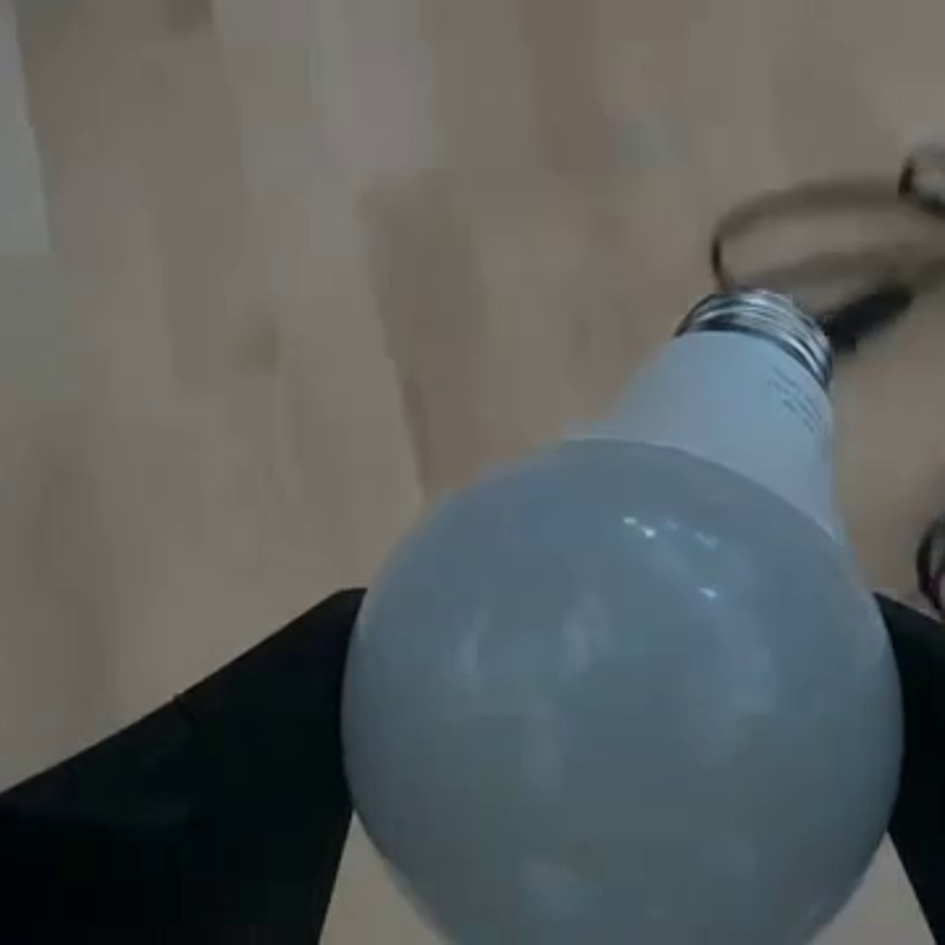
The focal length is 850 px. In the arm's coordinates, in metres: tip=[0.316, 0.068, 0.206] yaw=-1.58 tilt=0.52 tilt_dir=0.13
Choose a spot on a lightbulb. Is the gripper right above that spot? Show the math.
Lightbulb: pixel (618, 696)
Where the gripper would land: (607, 621)
Error right in the picture: about 0.001 m
Error up in the picture: about -0.006 m
Picture right, in the arm's axes = (cos(yaw), sin(yaw)) = (cos(-1.58), sin(-1.58)) = (-0.009, -1.000)
Picture up, in the arm's axes = (-sin(yaw), cos(yaw)) = (1.000, -0.009)
Move = error right * picture right + error up * picture up = 0.001 * (-0.009, -1.000) + (-0.006) * (1.000, -0.009) = (-0.006, -0.001) m
Goal = tip + move = (0.316, 0.068) + (-0.006, -0.001) = (0.310, 0.067) m
Distance to move = sqrt((-0.006)^2 + (-0.001)^2) = 0.006 m
Lined up (within 0.02 m)? 0.006 < 0.02, so yes
